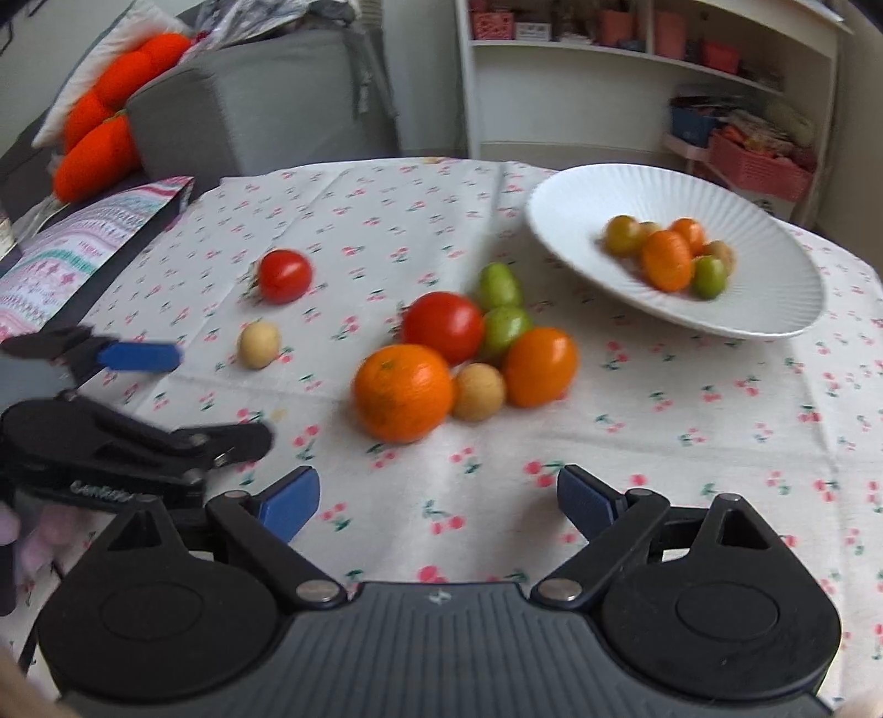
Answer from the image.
(1) If something struck the yellow-orange tomato at (688, 228) on its right as seen in the photo, would the yellow-orange tomato at (688, 228) move toward the middle or the edge of the frame?
[1] the edge
[2] the middle
Solution: 2
(2) If the yellow-orange tomato at (688, 228) were in the middle of the frame, which direction, left or right, would the camera turn to put the orange tomato at (541, 362) there instead?
[1] left
[2] right
Solution: 1
(3) If you swept your gaze across the photo from one side edge to the other, which edge, left or right, should you start from to reach the white ribbed plate at (774, 297) as early as possible?
[1] left
[2] right
Solution: 2
